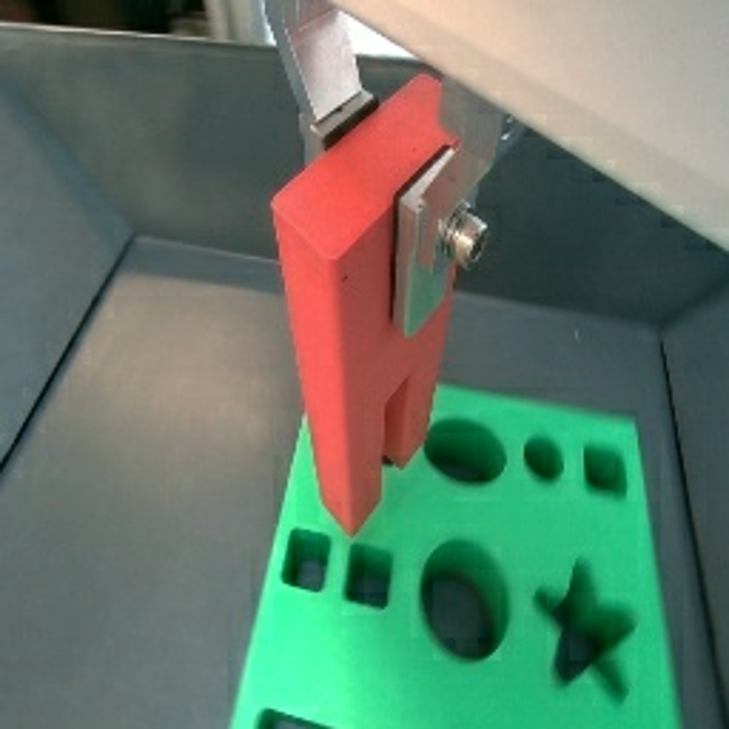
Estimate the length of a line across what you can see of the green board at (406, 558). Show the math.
Real size ≈ 23.1 cm
Edge pixels: (271, 558), (653, 558)
Size in the image = 653 − 271 = 382 px
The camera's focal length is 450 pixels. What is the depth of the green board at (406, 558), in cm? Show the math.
Distance from the camera = focal length × real size ÷ size in the image = 450 × 23.1 ÷ 382 = 27.2 cm
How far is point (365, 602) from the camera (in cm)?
30.1
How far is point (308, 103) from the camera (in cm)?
11.8
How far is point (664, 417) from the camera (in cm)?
36.3
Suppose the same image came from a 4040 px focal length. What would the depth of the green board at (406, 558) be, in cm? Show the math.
Distance from the camera = focal length × real size ÷ size in the image = 4040 × 23.1 ÷ 382 = 244.3 cm
